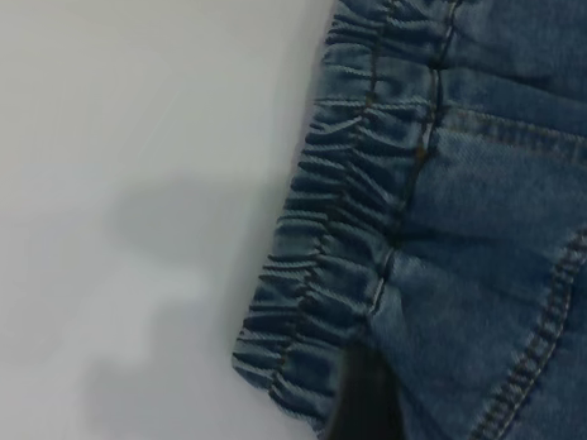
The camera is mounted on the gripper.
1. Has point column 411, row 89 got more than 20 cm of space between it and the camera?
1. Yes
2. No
1. Yes
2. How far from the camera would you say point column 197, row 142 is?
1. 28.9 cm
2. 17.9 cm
1. 28.9 cm
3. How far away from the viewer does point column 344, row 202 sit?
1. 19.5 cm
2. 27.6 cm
2. 27.6 cm
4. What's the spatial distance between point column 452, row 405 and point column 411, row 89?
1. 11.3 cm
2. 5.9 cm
1. 11.3 cm
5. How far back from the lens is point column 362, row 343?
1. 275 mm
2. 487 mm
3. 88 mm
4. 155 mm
1. 275 mm
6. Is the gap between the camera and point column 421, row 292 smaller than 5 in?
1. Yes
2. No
2. No
